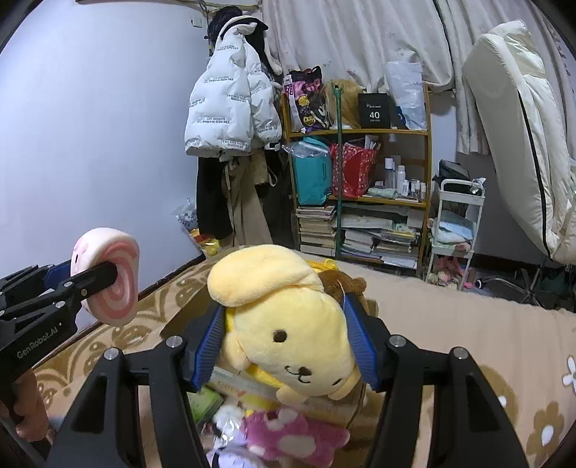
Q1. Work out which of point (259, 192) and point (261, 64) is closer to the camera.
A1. Point (261, 64).

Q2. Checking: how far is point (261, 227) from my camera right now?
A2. 125.7 cm.

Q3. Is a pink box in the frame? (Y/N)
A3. N.

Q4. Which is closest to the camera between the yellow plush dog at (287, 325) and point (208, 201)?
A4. The yellow plush dog at (287, 325).

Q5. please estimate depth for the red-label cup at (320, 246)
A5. Can't see any red-label cup.

